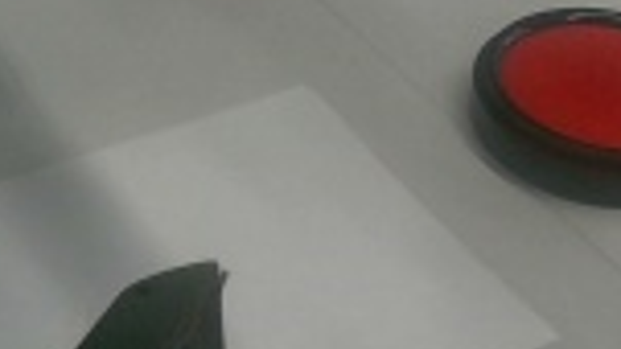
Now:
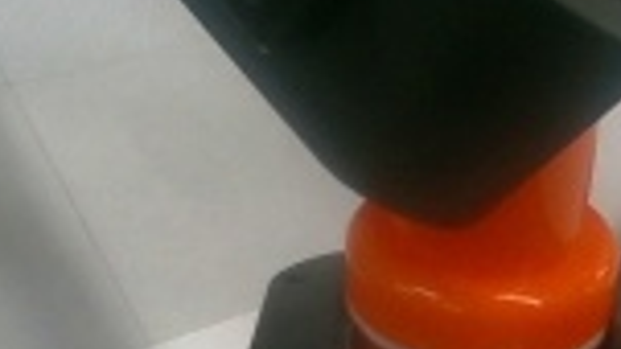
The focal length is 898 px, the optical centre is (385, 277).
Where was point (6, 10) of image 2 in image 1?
out of view
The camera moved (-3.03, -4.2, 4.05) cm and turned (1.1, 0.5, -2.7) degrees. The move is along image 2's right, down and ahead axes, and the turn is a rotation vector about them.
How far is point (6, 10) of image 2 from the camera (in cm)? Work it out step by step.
Same point in image 1: out of view, so can't triangulate
Estimated depth: about 25.0 cm
